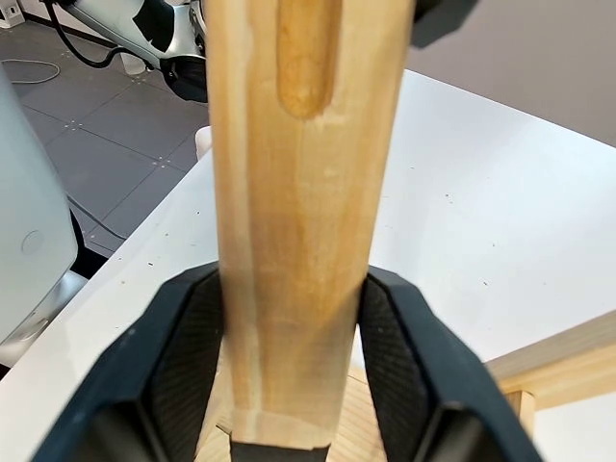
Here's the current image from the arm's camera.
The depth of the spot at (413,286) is 77 millimetres.
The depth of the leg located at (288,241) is 74 millimetres.
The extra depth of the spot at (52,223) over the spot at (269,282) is 159 millimetres.
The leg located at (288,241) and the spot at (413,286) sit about 35 millimetres from each other.
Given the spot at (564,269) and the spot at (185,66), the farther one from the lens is the spot at (564,269).
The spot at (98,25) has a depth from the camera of 298 millimetres.
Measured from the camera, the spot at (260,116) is 65 millimetres away.
